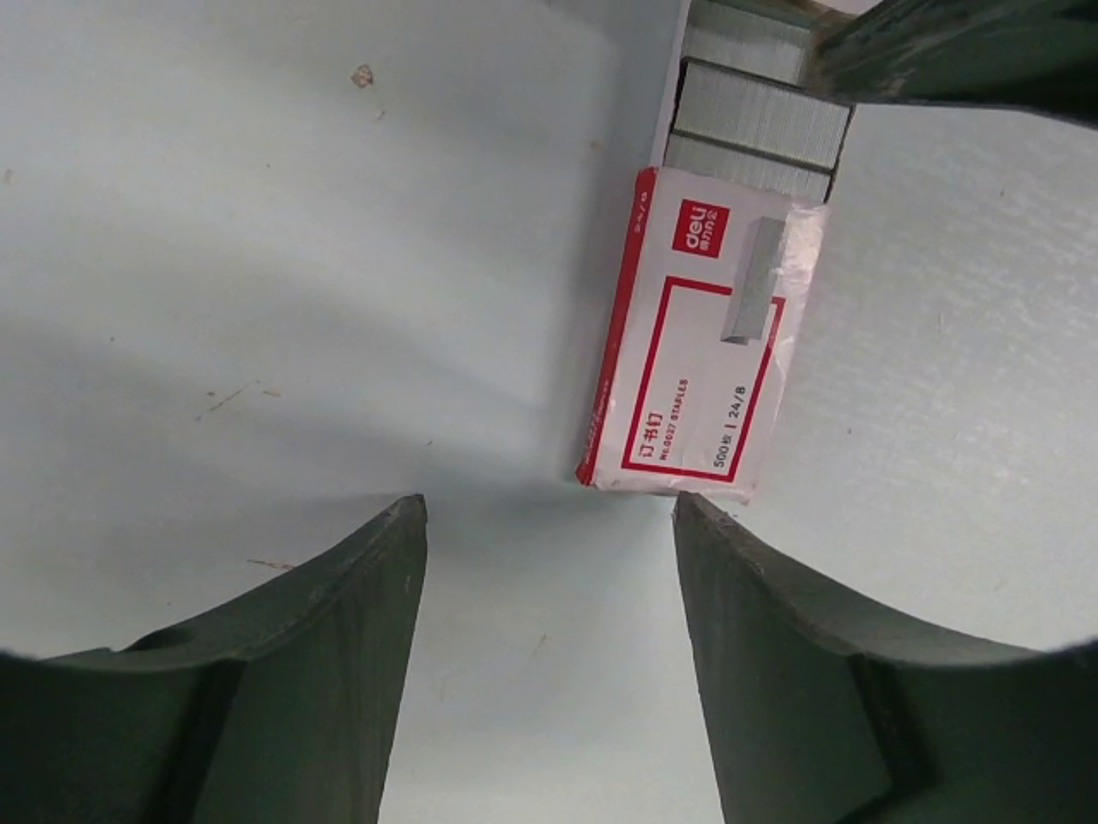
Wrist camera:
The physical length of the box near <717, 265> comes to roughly 66 millimeters.
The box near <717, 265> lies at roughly 138 millimeters from the camera.
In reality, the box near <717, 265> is 40 millimeters wide.
